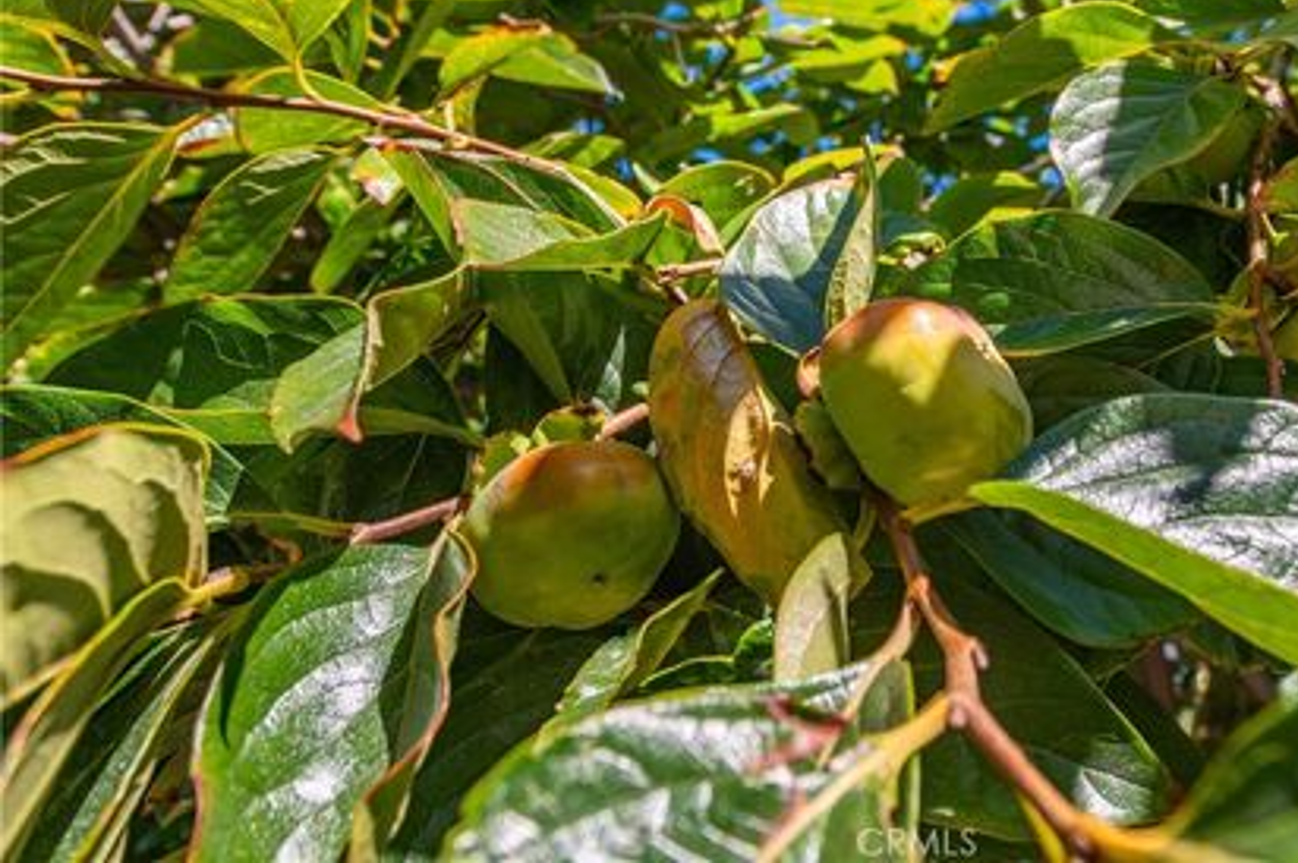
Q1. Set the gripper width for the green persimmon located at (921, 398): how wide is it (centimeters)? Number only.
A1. 6.2

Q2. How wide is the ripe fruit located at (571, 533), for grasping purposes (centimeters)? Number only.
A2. 6.4

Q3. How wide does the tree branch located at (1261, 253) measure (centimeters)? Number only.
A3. 0.7

